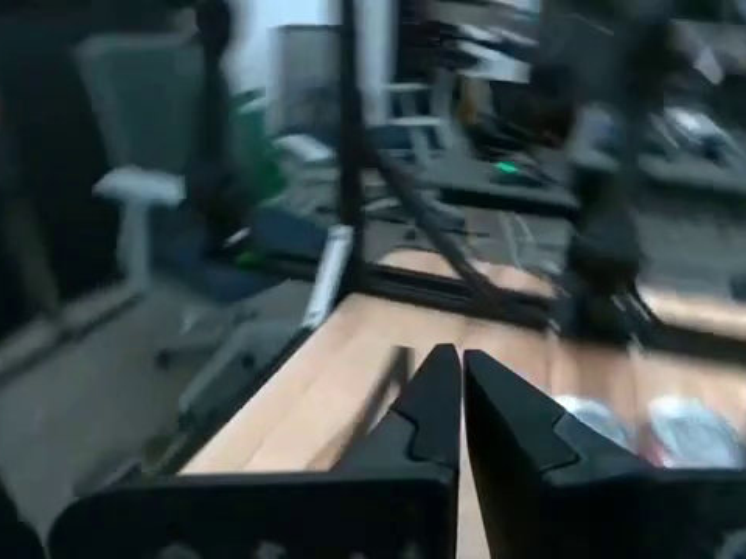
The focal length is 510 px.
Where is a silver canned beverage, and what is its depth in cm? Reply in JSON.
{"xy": [689, 441], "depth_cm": 30.2}
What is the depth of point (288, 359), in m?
0.632
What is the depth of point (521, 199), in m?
1.084
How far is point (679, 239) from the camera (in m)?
3.305
